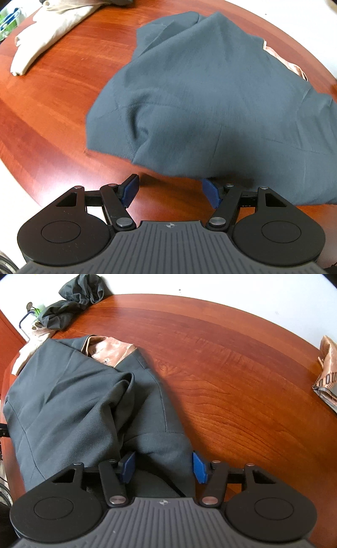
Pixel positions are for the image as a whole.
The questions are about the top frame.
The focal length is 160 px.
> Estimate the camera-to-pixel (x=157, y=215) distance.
Around 16.1 centimeters.
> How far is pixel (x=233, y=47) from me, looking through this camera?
Around 18.5 centimeters.
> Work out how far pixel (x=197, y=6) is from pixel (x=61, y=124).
Around 43.0 centimeters.
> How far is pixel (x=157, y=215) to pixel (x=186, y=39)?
Around 20.7 centimeters.
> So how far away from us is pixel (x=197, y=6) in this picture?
Around 31.6 centimeters.
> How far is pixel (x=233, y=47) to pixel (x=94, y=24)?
Around 29.8 centimeters.
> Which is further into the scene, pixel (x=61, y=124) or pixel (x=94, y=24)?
Pixel (x=94, y=24).
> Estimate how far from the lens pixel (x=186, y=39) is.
Around 16.6 centimeters.
